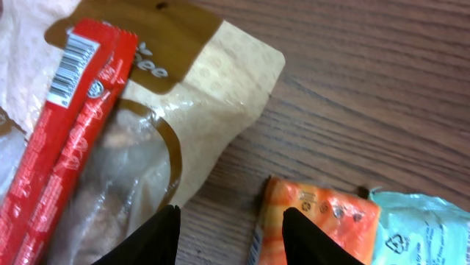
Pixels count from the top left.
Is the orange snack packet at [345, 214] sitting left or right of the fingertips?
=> Right
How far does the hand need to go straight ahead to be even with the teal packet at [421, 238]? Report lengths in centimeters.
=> 1.2 centimeters
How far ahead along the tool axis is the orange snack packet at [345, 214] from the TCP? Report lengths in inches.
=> 0.5 inches
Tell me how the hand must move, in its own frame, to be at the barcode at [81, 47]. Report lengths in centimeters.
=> Left by 6.9 centimeters, up by 6.1 centimeters and forward by 4.1 centimeters
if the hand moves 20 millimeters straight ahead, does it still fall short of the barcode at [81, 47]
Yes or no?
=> Yes
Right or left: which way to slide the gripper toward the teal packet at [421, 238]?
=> Right
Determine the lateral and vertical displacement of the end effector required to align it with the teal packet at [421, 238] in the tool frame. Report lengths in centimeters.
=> Right by 9.2 centimeters and down by 2.4 centimeters
